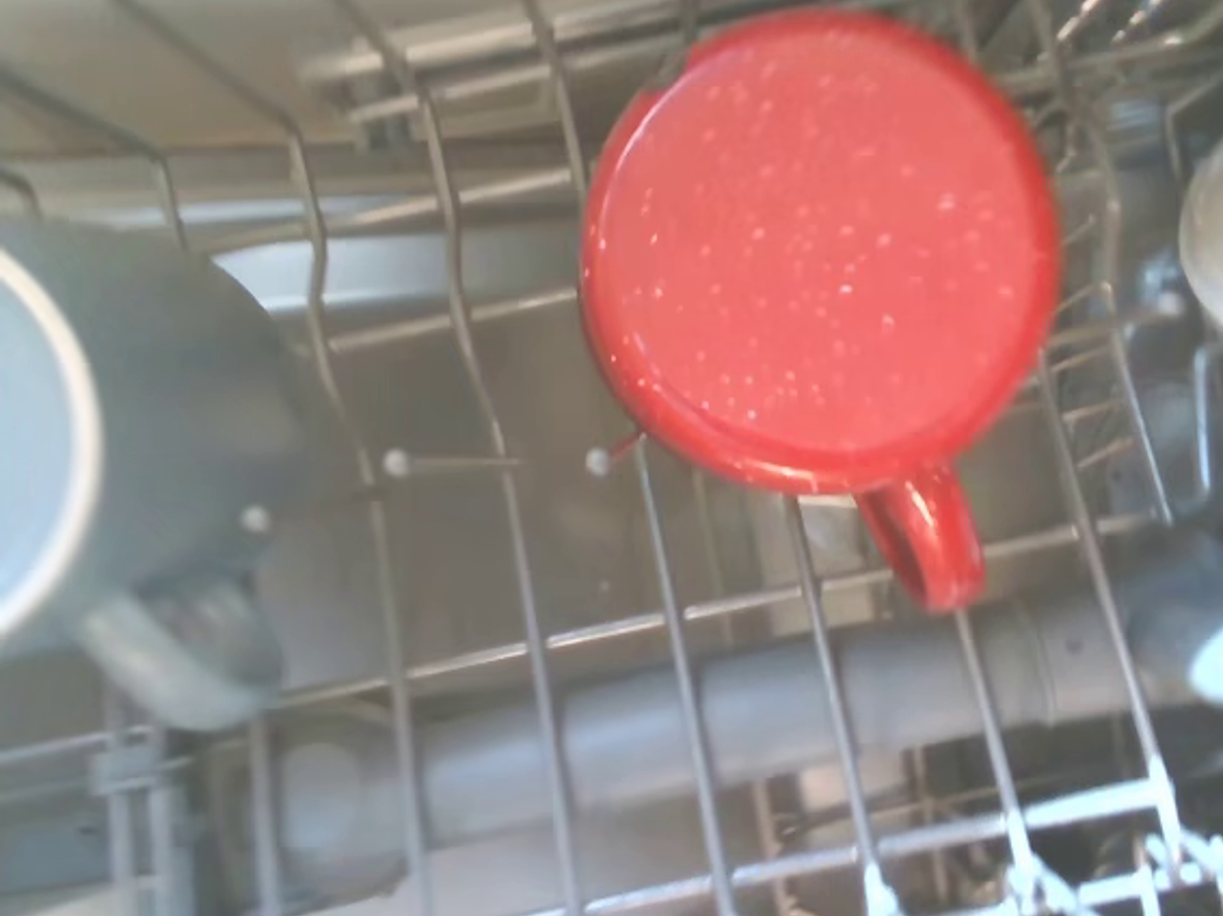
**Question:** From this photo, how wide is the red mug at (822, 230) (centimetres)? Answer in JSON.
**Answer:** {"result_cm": 8.0}

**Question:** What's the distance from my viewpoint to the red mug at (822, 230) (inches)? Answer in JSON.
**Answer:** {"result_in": 8.6}

